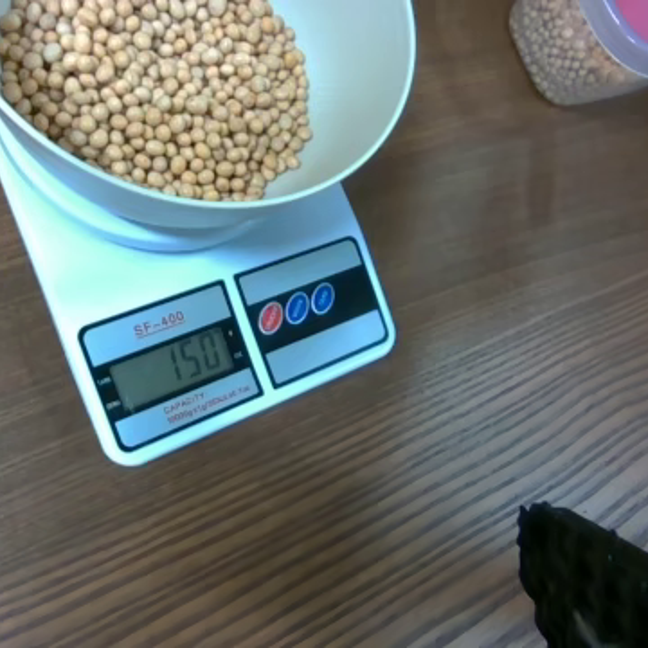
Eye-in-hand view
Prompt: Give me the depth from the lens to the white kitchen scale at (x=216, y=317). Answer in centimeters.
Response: It's 26.3cm away.

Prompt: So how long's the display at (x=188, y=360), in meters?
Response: It's 0.051m long.

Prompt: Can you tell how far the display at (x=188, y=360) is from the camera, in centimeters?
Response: Maybe 25.7cm.

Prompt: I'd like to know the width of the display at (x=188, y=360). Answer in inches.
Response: Best guess: 0.8in.

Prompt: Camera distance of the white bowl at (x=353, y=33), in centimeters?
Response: That's 24.9cm.

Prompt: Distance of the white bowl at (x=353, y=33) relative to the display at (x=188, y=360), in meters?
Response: Around 0.158m, point to point.

